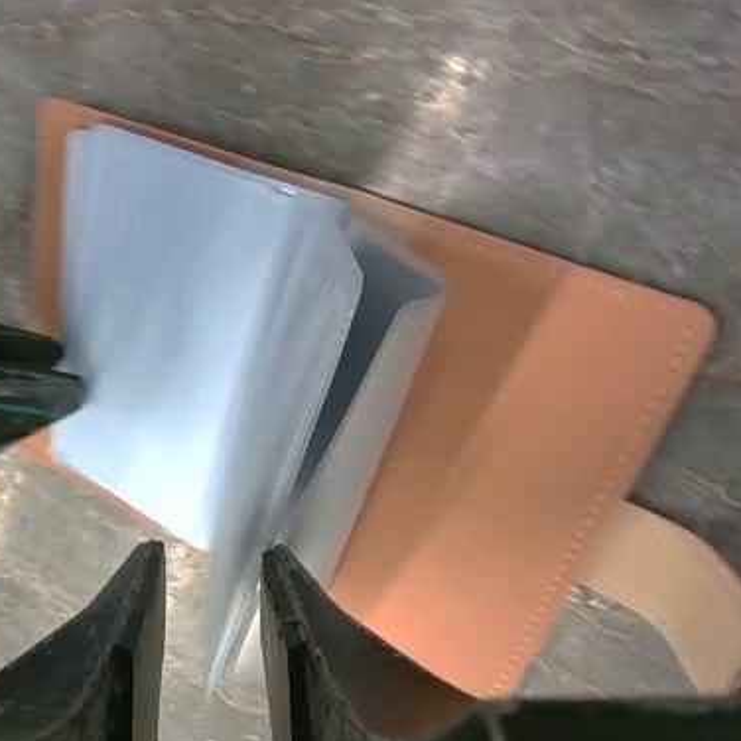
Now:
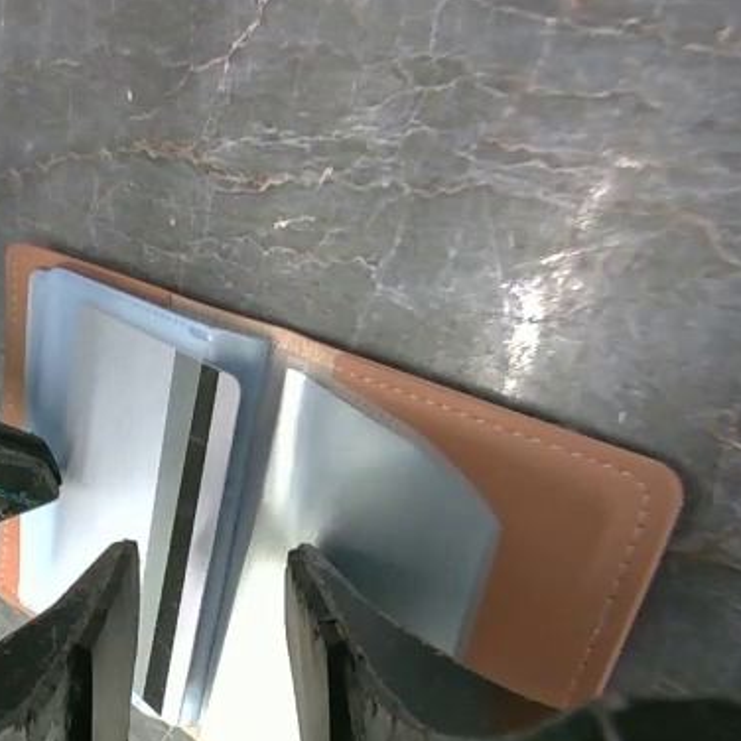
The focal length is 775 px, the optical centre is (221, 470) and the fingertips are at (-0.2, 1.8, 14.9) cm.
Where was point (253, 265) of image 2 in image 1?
[338, 134]
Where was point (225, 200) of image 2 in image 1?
[312, 70]
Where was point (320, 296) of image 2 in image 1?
[408, 165]
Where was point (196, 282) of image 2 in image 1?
[270, 148]
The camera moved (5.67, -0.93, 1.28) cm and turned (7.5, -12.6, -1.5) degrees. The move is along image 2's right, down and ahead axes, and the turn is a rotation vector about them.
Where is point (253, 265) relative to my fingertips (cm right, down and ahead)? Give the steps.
Same point in image 1: (338, 134)
Lens distortion: small
With the camera's turn undone = (338, 134) rotated by (-7.5, 12.6, 1.5) degrees = (519, 238)
Disparity in x = 519 − 253 = 266 px
Pixels from centre = 519 − 221 = 298 px
Depth = (focal length × move right − pixels from centre × move ahead) ÷ disparity = (775 × 5.67 − 298 × 1.28) ÷ 266 = (4394.25 − 381.44) ÷ 266 = 4012.81 ÷ 266 = 15.1 cm
Right of the camera = (x − centre x) × depth ÷ focal length = (253 − 221) × 15.1 ÷ 775 = 0.6 cm
Down from the camera = (y − centre y) × depth ÷ focal length = (265 − 470) × 15.1 ÷ 775 = -4.0 cm
From the fingertips = (right, down, depth) − fingertips = (0.6, -4.0, 15.1) − (-0.2, 1.8, 14.9) = (0.8, -5.8, 0.2) cm
Is that point where the fingertips would close? no
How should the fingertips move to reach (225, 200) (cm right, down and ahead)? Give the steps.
Same point in image 1: (312, 70)
Lens distortion: small
With the camera's turn undone = (312, 70) rotated by (-7.5, 12.6, 1.5) degrees = (491, 179)
Disparity in x = 491 − 225 = 266 px
Pixels from centre = 491 − 221 = 270 px
Depth = (focal length × move right − pixels from centre × move ahead) ÷ disparity = (775 × 5.67 − 270 × 1.28) ÷ 266 = (4394.25 − 345.6) ÷ 266 = 4048.65 ÷ 266 = 15.2 cm
Right of the camera = (x − centre x) × depth ÷ focal length = (225 − 221) × 15.2 ÷ 775 = 0.1 cm
Down from the camera = (y − centre y) × depth ÷ focal length = (200 − 470) × 15.2 ÷ 775 = -5.3 cm
From the fingertips = (right, down, depth) − fingertips = (0.1, -5.3, 15.2) − (-0.2, 1.8, 14.9) = (0.3, -7.1, 0.3) cm
Is that point where the fingertips would close? no
